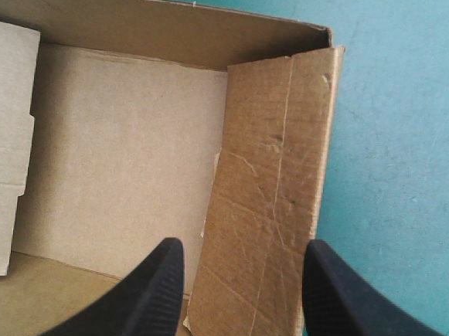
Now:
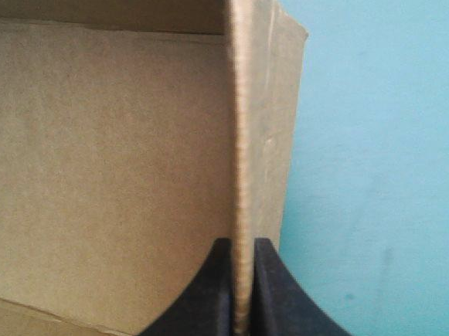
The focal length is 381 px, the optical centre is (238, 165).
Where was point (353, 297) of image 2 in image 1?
out of view
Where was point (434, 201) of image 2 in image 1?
out of view
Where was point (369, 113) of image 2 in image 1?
out of view
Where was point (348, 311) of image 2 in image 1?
out of view
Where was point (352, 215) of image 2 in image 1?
out of view
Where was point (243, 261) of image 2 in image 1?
moved
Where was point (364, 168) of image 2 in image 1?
out of view
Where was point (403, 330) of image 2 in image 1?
out of view
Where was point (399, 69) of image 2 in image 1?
out of view
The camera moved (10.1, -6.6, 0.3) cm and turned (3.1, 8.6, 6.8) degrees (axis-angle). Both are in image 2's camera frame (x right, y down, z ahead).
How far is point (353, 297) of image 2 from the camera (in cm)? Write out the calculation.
Match in image 1: out of view, so can't triangulate
Estimated depth ≈ 27.6 cm
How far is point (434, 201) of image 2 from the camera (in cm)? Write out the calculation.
Match in image 1: out of view, so can't triangulate
Estimated depth ≈ 27.5 cm
